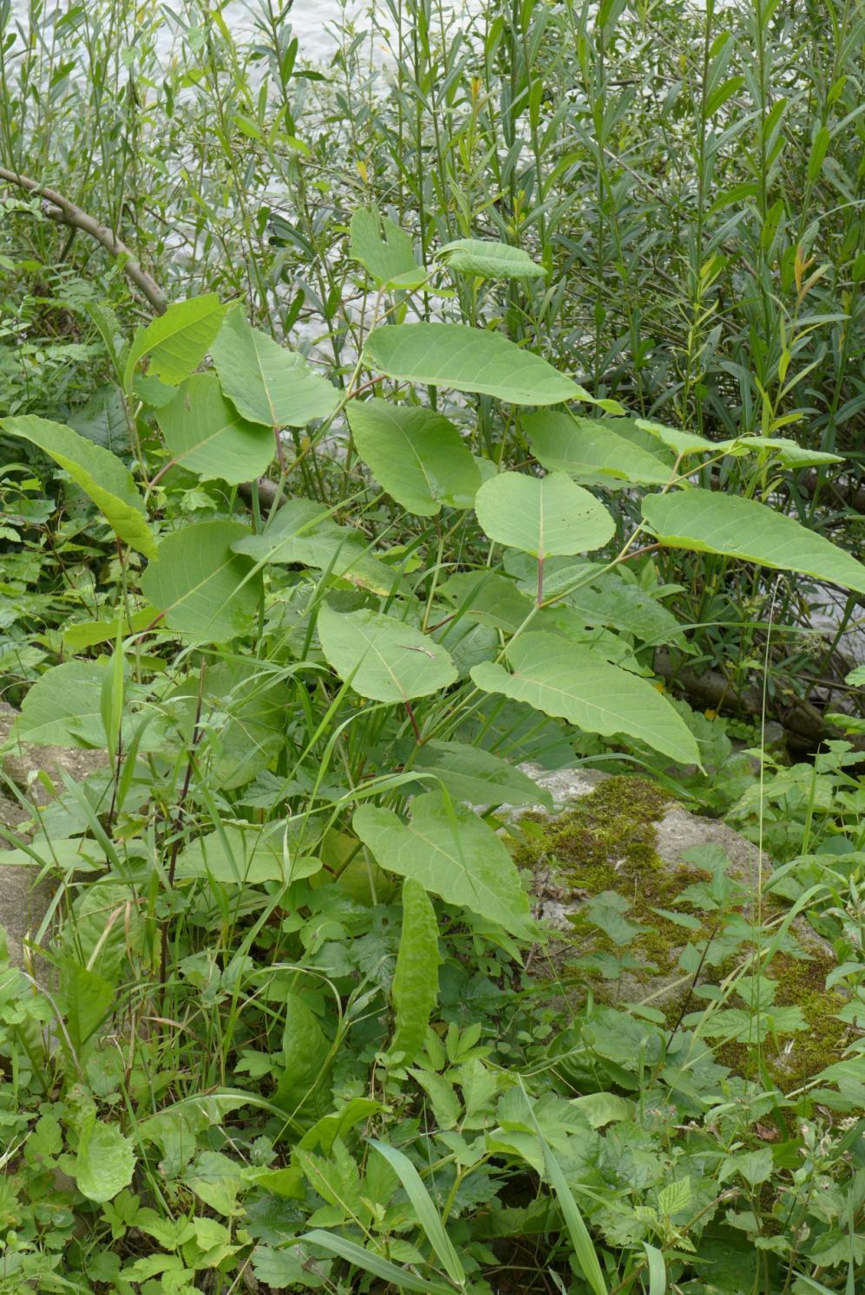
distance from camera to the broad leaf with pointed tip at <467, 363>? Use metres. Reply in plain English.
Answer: About 1.71 m from the camera.
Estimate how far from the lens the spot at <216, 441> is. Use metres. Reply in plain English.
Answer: Looks like 1.73 m.
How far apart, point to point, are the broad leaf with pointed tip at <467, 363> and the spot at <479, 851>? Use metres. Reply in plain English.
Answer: Somewhere around 0.49 m.
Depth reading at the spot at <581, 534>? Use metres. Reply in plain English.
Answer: Its depth is about 1.59 m.
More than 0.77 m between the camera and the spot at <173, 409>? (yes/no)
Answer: yes
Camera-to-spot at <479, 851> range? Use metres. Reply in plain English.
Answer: About 1.52 m.
